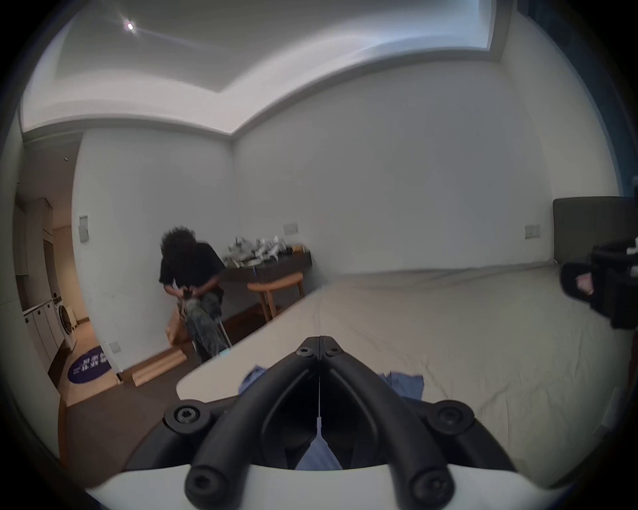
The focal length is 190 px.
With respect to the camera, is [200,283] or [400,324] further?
[200,283]

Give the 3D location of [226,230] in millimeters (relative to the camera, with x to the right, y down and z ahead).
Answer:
(-1080, -288, 2026)

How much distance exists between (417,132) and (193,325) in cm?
206.6

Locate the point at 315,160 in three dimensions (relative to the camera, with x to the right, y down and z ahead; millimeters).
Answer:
(-29, -865, 1599)

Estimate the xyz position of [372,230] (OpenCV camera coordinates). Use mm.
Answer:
(432, -201, 1492)

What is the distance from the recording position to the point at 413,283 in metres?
1.137

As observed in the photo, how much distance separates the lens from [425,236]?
1.291m

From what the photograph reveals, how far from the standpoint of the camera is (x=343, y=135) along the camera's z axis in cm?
142.7

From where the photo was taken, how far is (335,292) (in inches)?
49.57

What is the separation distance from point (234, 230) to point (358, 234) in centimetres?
146.5

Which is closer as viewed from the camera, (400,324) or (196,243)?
(400,324)

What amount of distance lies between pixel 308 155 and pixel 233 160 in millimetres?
1185

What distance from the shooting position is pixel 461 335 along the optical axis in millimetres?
531

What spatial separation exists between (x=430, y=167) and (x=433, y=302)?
0.993 metres

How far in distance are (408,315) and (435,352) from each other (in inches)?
11.36

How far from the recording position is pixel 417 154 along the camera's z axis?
1186mm

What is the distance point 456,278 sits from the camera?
103.2cm

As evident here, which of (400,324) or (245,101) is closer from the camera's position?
(400,324)

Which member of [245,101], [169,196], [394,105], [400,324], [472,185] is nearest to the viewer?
[400,324]

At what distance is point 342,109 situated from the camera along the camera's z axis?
136.9 centimetres

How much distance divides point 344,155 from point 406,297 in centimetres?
123.1

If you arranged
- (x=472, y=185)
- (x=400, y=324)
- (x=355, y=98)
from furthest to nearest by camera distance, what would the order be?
(x=355, y=98) > (x=472, y=185) > (x=400, y=324)

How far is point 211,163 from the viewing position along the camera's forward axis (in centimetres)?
184.8
